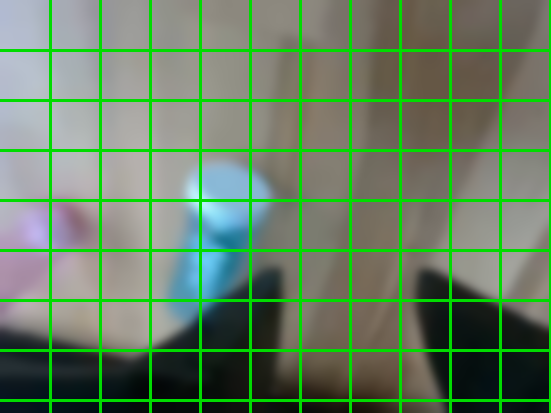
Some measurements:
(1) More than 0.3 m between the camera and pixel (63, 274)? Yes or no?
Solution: no
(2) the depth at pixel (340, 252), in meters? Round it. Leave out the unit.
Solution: 0.16
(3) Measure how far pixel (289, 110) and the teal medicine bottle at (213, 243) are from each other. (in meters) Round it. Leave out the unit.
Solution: 0.05
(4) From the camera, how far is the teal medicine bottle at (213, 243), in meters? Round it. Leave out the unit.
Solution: 0.15
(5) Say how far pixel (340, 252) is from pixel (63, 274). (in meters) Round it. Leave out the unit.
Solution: 0.14
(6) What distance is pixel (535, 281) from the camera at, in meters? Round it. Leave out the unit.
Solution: 0.15
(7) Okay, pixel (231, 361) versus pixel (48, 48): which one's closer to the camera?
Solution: pixel (231, 361)
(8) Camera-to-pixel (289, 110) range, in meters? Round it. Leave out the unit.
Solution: 0.14
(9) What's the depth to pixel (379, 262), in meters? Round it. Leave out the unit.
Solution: 0.16
